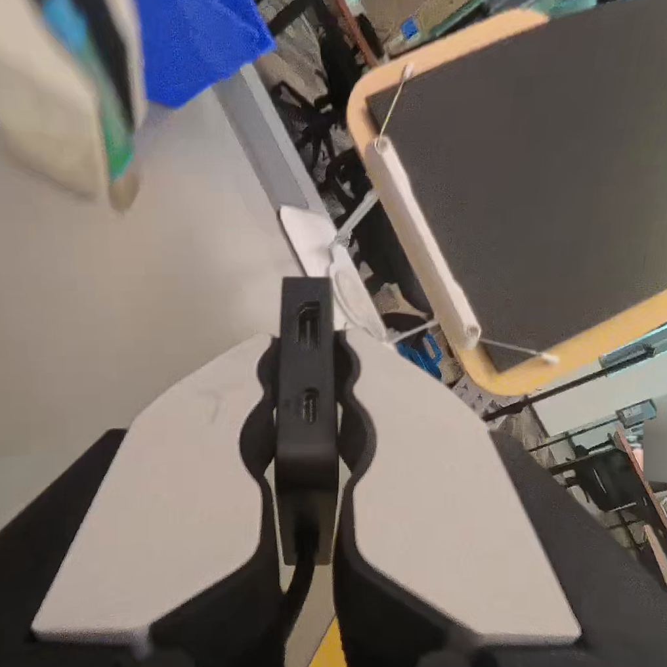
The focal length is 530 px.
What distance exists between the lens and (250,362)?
0.366 feet

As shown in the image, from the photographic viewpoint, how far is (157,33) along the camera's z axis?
372 mm

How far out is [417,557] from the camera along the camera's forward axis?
0.229ft

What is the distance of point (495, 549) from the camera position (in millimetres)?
72

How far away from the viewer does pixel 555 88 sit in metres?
0.56

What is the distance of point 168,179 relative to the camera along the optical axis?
41.9cm

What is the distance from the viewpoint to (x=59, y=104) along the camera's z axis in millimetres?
96

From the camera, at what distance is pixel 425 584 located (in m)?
0.07

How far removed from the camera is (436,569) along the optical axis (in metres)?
0.07

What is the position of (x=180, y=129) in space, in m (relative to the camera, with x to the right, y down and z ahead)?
(-0.136, -0.176, 0.477)

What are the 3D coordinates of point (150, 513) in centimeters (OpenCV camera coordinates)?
(-2.7, 2.7, 7.4)

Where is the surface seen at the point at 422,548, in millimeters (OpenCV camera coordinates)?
(12, 30, 71)
